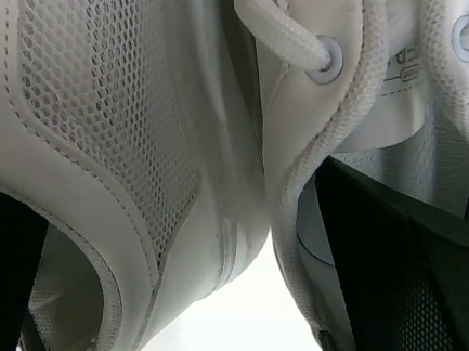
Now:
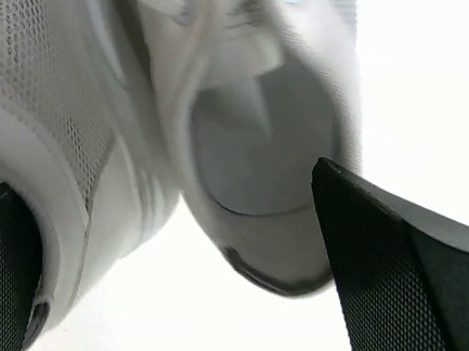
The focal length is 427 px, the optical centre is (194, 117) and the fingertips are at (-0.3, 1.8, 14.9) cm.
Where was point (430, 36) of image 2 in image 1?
out of view
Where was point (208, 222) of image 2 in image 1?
[303, 301]
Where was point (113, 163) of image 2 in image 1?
[195, 212]
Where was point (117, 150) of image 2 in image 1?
[201, 196]
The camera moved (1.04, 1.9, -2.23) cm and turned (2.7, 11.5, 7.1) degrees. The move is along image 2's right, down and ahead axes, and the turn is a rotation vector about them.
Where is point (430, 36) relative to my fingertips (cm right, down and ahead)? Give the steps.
In image 1: out of view, so can't triangulate
Depth ≈ 19.3 cm
Right of the camera = (x - centre x) × depth / focal length = (430 - 194) × 19.3 / 427 = 10.7 cm
Down from the camera = (y - centre y) × depth / focal length = (36 - 117) × 19.3 / 427 = -3.7 cm
From the fingertips = (right, down, depth) - fingertips = (10.7, -3.7, 19.3) - (-0.3, 1.8, 14.9) = (11.0, -5.5, 4.4) cm
Would the fingertips close on that exact spot? no
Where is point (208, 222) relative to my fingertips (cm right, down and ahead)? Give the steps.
In image 1: (303, 301)
Lens distortion: small
Without the rotation = (303, 301) rotated by (-2.7, -11.5, -7.1) degrees = (239, 309)
Parallax in y = 309 - 222 = 87 px
Pixels from centre = 309 - 117 = 192 px
Depth = (focal length × move down - pixels from centre × move ahead) / parallax = (427 × 1.9 - 192 × (-2.23)) / 87 = (811.3 - (-428.16)) / 87 = 1239.46 / 87 = 14.2 cm
Right of the camera = (x - centre x) × depth / focal length = (208 - 194) × 14.2 / 427 = 0.5 cm
Down from the camera = (y - centre y) × depth / focal length = (222 - 117) × 14.2 / 427 = 3.5 cm
From the fingertips = (right, down, depth) - fingertips = (0.5, 3.5, 14.2) - (-0.3, 1.8, 14.9) = (0.8, 1.7, -0.7) cm
Would the fingertips close on that exact spot? yes
